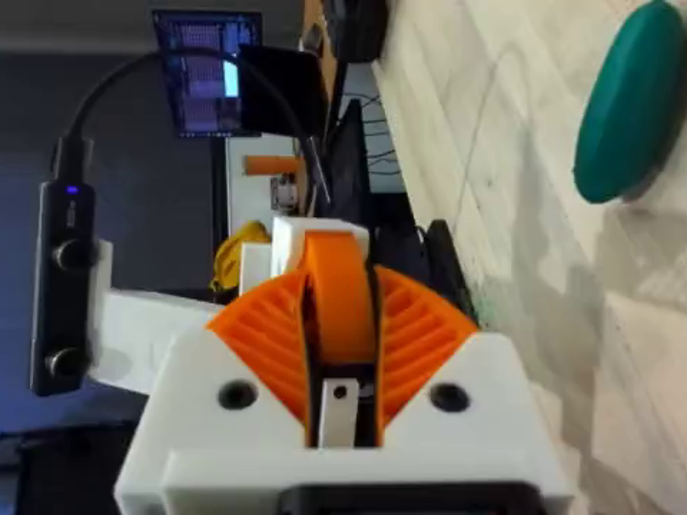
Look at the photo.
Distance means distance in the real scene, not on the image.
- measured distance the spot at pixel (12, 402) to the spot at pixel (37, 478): 0.3 m
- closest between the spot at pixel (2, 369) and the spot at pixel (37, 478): the spot at pixel (37, 478)
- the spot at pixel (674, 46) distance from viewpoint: 0.2 m
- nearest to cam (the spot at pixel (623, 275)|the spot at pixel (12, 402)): the spot at pixel (623, 275)
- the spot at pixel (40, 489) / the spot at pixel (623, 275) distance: 1.6 m
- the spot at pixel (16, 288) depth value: 1.8 m
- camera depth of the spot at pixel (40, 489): 1.4 m
